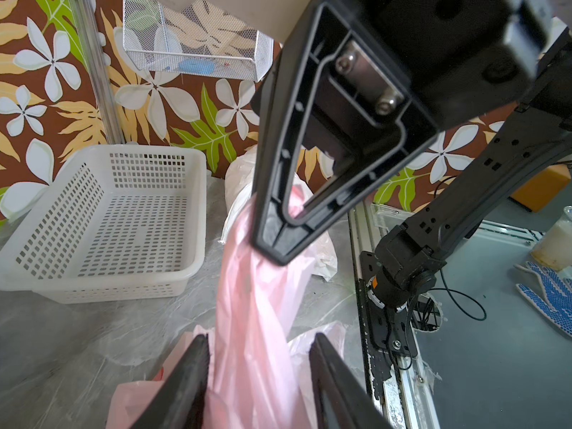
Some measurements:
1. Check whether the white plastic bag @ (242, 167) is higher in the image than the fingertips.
Yes.
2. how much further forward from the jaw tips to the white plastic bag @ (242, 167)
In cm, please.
39.7 cm forward.
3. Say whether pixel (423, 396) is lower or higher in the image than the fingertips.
Pixel (423, 396) is lower in the image.
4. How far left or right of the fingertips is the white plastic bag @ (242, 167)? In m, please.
Around 0.031 m to the left.
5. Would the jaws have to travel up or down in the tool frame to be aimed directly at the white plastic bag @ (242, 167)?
Shift down.
